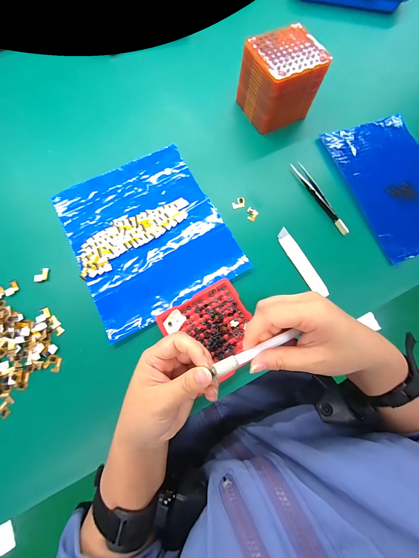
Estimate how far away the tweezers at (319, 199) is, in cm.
32.7
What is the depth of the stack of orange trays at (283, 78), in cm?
34.4
